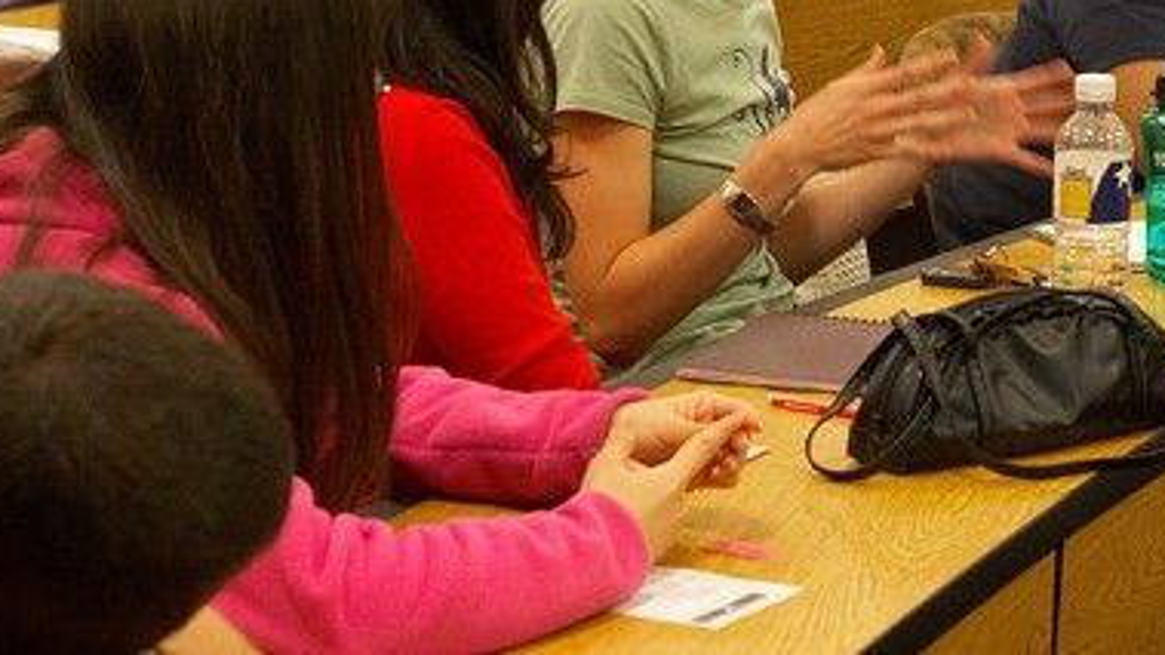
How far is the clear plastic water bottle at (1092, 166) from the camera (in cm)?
368.6
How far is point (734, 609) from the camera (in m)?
2.624
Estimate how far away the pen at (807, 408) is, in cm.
323.8
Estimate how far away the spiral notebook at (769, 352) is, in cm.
341.4
